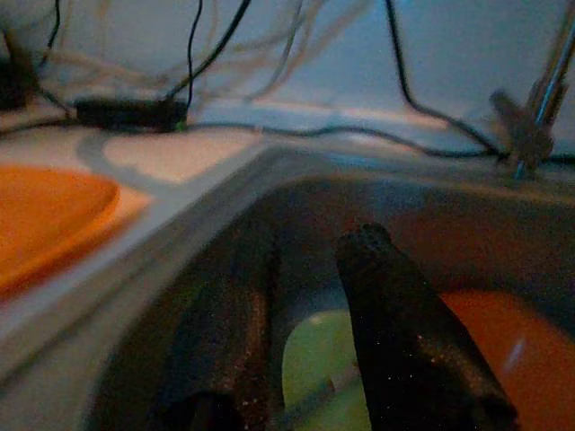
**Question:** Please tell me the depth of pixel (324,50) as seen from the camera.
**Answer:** 425 mm

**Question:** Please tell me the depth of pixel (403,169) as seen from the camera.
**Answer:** 376 mm

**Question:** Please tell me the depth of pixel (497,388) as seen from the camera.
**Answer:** 57 mm

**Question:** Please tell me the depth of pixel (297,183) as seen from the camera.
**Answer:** 353 mm

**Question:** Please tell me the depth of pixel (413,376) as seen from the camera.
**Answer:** 61 mm

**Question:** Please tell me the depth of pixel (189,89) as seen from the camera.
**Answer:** 466 mm

